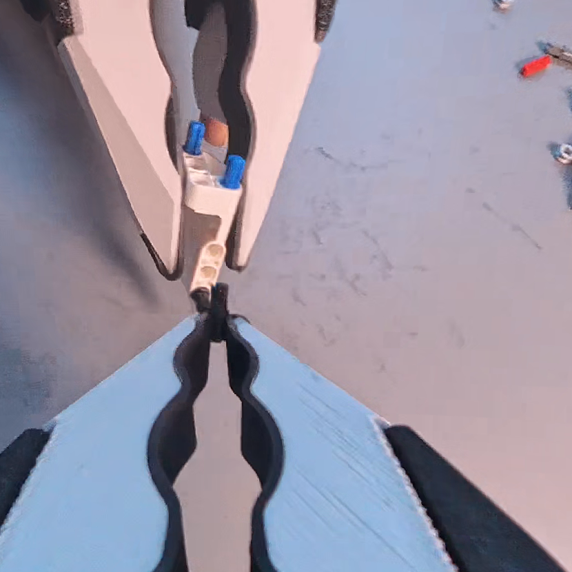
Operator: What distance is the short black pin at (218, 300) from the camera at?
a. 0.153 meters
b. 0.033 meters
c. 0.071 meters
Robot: a
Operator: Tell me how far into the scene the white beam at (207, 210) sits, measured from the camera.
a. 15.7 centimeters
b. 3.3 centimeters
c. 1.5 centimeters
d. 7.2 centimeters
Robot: a
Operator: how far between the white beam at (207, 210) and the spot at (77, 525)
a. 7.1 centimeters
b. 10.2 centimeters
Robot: b
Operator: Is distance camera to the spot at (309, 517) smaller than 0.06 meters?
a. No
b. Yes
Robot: a
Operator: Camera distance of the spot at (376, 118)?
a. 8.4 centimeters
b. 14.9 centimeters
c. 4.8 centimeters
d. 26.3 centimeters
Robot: d
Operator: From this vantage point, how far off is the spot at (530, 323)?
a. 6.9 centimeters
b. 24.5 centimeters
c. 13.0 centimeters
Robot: b
